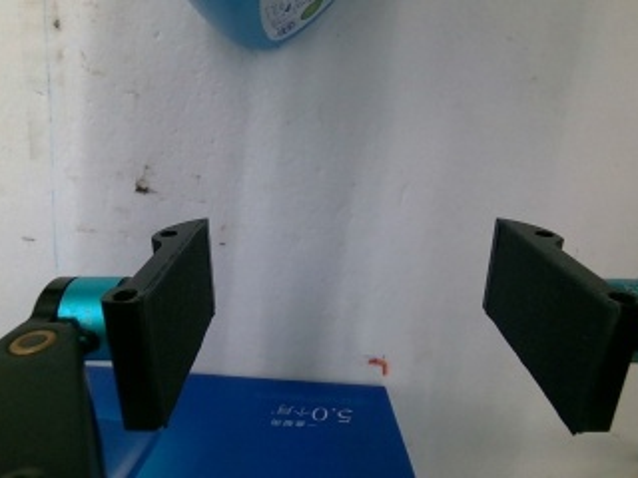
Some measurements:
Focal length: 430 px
Is the spot at (x=411, y=329) located more distant from the camera compared to the spot at (x=42, y=329)?
1) No
2) Yes
Answer: 2
Give the 3D distance separating the spot at (x=351, y=170) and the spot at (x=411, y=329).
1) 8.0 centimeters
2) 12.5 centimeters
Answer: 1
Estimate the real-world distance between the spot at (x=42, y=329) and the spot at (x=465, y=56).
1) 18.5 centimeters
2) 10.7 centimeters
Answer: 1
camera to the spot at (x=276, y=210) distance pls
1) 19.4 centimeters
2) 12.2 centimeters
3) 7.6 centimeters
Answer: 1
distance camera the spot at (x=465, y=56)
1) 18.6 centimeters
2) 46.1 centimeters
3) 29.3 centimeters
Answer: 1
Please estimate how far the spot at (x=276, y=210) lies from the spot at (x=140, y=28).
1) 9.6 centimeters
2) 5.5 centimeters
Answer: 1
the camera and the spot at (x=351, y=170) more than 40 centimeters apart?
1) No
2) Yes
Answer: 1
